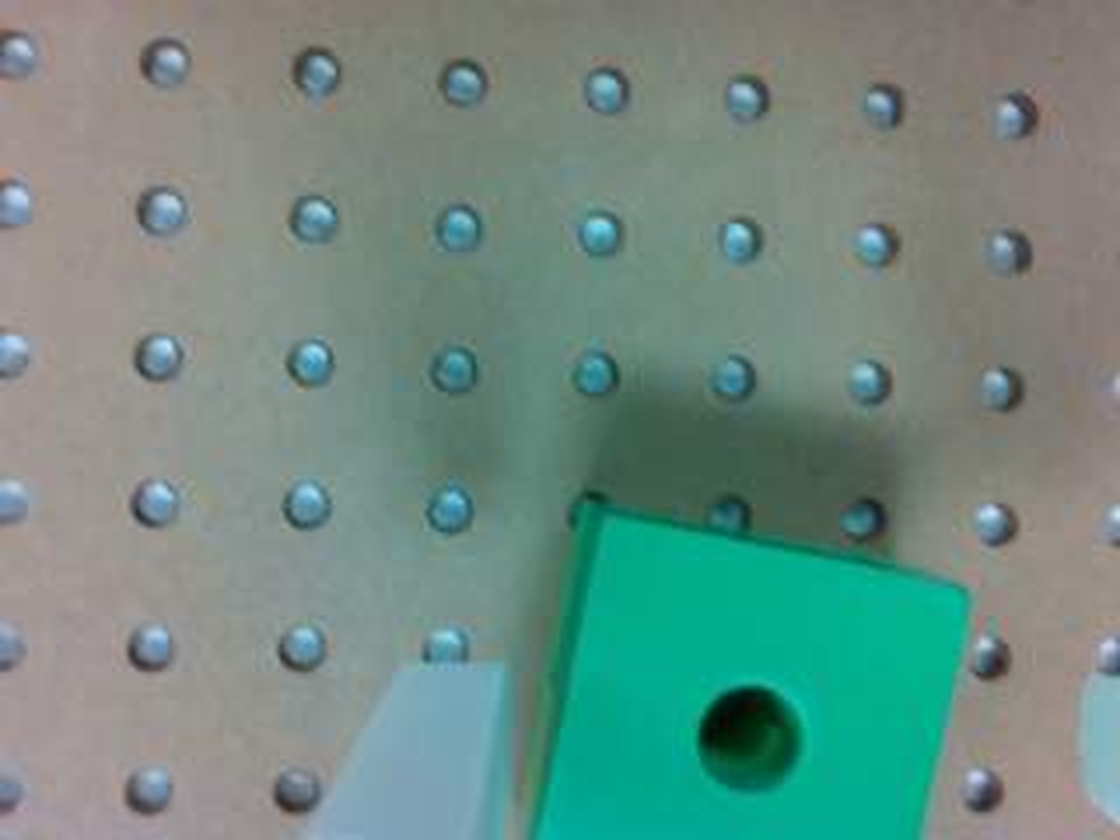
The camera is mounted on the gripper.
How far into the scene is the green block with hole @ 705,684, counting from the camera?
Somewhere near 16.6 cm.

